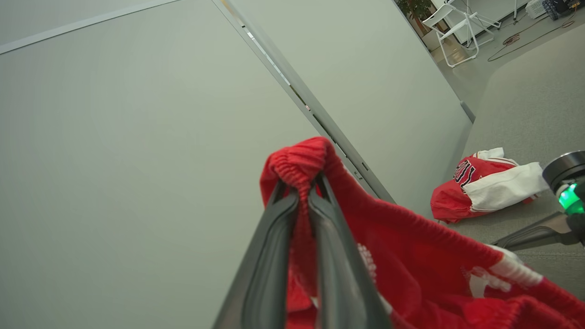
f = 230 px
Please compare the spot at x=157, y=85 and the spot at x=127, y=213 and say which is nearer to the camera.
spot at x=127, y=213
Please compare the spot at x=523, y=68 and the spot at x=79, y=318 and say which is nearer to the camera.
spot at x=79, y=318
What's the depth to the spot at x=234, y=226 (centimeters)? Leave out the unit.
55.1
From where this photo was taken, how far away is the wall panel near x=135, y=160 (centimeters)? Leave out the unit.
48.3
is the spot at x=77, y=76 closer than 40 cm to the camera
No
